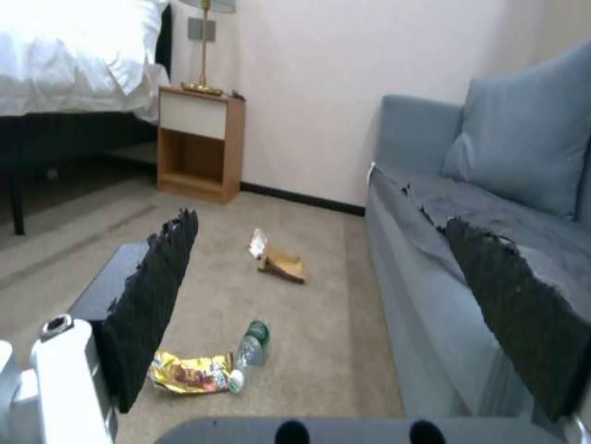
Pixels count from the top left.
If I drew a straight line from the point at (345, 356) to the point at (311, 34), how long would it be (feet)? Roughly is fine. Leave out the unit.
5
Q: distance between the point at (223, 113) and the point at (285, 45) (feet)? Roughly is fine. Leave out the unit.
2
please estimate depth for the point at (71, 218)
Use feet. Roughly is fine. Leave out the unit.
4
